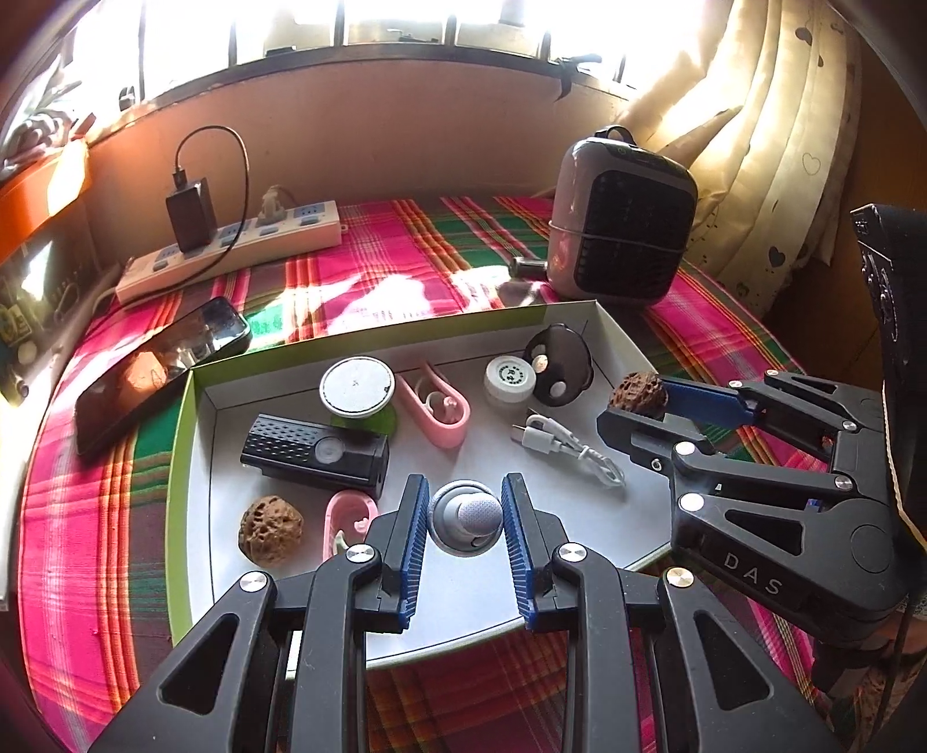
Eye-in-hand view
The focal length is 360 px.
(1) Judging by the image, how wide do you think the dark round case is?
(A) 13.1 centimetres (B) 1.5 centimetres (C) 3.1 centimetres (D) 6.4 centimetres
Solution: (C)
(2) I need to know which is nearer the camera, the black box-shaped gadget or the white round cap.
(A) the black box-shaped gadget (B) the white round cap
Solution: (A)
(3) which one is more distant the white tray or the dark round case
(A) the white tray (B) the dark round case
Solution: (B)
